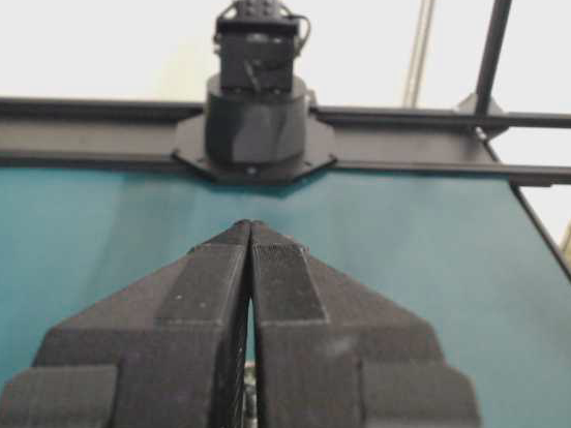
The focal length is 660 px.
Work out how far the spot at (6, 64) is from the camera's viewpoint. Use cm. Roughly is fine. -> 108 cm
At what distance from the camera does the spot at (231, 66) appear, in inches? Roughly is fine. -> 26 in
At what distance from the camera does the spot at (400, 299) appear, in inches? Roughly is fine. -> 21 in
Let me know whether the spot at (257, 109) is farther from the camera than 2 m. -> Nope
